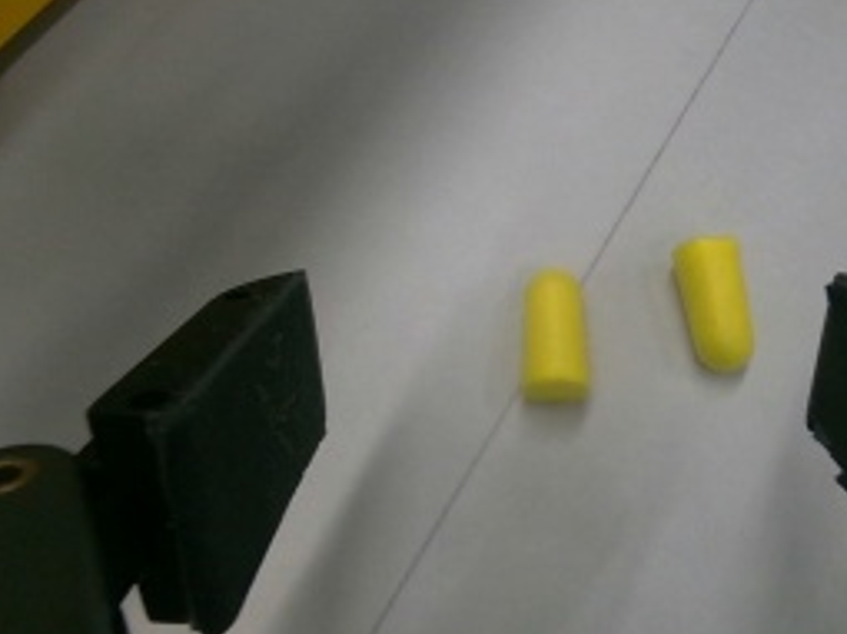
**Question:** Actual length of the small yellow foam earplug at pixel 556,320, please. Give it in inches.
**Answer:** 1.0 in

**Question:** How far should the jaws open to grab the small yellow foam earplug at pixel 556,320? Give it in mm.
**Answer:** 10 mm

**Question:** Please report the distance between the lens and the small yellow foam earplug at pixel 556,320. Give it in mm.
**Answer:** 130 mm

